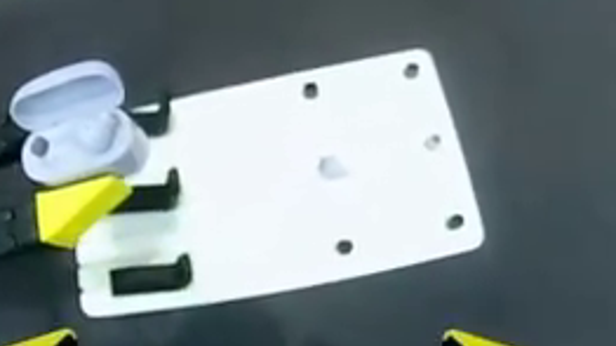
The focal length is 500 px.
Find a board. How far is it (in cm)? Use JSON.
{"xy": [372, 208], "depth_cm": 34.5}
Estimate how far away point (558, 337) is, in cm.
30.7
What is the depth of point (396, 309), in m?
0.33
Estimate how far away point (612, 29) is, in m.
0.37
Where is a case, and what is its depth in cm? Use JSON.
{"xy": [71, 116], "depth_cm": 18.9}
